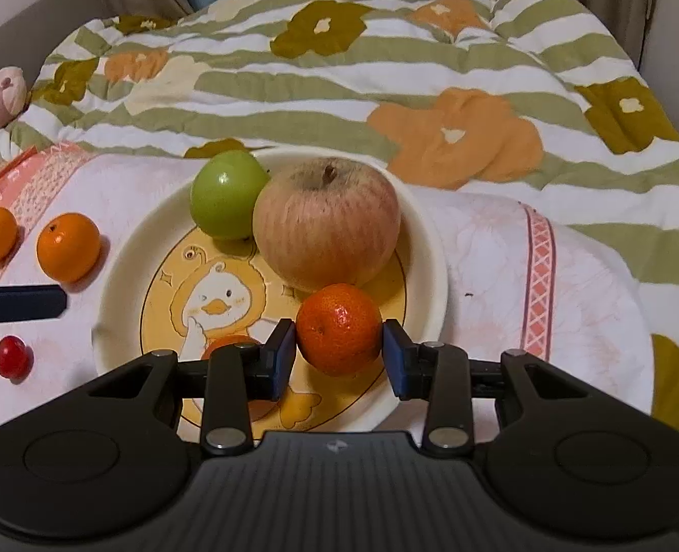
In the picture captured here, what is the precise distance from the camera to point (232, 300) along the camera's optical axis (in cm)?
21.9

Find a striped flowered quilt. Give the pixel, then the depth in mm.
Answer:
[380,52], 635 mm

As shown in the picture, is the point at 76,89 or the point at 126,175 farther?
the point at 76,89

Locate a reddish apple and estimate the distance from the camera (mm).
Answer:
[328,223], 165 mm

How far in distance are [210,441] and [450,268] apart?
0.598 feet

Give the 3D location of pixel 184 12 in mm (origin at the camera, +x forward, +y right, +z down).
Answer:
(1186, -643, -1065)

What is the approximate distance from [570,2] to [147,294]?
1013mm

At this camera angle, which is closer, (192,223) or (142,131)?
(192,223)

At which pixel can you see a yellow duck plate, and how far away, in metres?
[117,291], 0.208 metres

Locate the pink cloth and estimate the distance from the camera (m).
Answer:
(493, 251), 0.214 m

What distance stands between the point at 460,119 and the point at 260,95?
391 mm

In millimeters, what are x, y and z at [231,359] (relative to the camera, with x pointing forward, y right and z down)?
(93, -27, 22)

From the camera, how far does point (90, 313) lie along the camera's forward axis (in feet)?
0.77

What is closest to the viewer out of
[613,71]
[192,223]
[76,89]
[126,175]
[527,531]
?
[527,531]

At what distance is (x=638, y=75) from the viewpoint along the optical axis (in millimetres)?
531

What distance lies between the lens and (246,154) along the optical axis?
218 millimetres

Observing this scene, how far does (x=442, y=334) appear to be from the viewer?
0.638 feet

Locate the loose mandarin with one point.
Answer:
[245,341]

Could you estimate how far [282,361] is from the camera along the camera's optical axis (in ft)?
0.36

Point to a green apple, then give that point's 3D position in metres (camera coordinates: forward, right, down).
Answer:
(227, 195), at (0.210, -0.065, -0.046)

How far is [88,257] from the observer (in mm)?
244

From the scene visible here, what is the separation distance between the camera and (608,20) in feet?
2.48

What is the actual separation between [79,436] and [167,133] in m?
0.80
